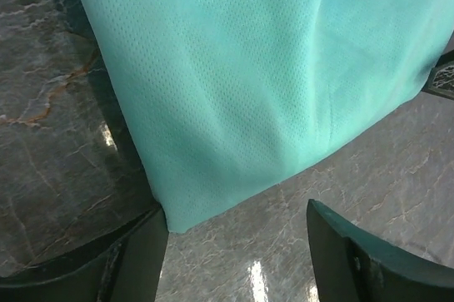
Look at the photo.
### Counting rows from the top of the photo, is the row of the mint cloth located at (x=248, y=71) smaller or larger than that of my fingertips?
smaller

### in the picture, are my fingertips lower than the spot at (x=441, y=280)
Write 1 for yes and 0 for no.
0

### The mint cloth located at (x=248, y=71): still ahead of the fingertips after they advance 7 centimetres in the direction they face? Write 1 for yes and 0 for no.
0

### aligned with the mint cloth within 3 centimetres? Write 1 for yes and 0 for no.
0

